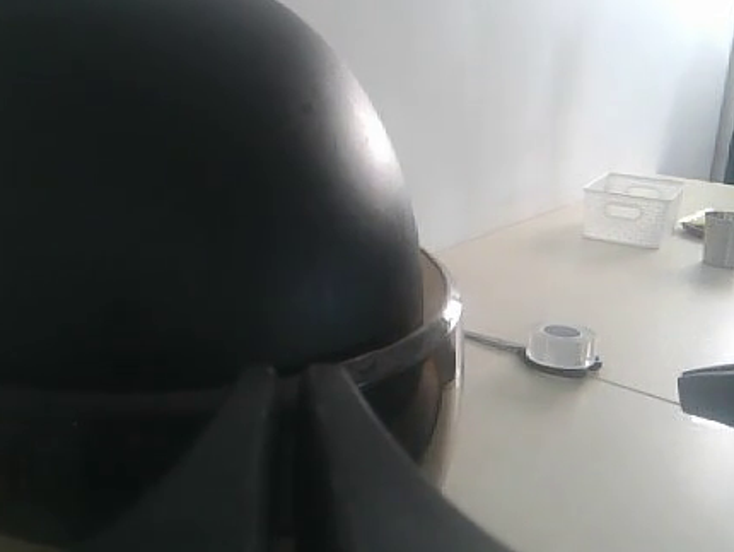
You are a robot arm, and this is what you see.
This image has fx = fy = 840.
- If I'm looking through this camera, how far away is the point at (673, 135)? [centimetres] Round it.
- 208 cm.
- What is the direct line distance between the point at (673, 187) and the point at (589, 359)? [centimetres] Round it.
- 72 cm.
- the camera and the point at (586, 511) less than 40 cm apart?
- No.
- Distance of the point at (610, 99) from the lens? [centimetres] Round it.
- 172 cm.
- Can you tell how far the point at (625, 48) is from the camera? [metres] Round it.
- 1.71 m.
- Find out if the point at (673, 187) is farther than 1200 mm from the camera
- Yes.
